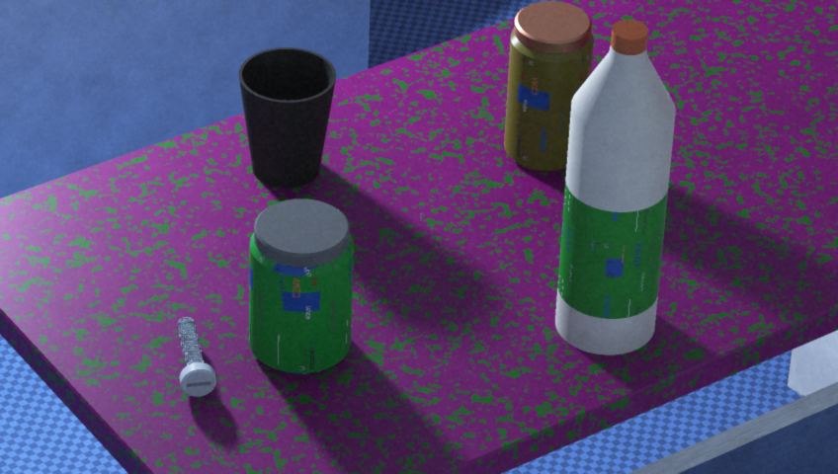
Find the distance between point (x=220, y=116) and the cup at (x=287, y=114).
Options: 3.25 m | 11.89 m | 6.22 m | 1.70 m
1.70 m
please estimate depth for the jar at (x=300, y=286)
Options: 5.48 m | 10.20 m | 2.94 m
2.94 m
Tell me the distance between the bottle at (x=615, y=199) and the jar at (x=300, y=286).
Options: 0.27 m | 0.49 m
0.27 m
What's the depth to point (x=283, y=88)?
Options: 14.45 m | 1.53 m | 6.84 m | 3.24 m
3.24 m
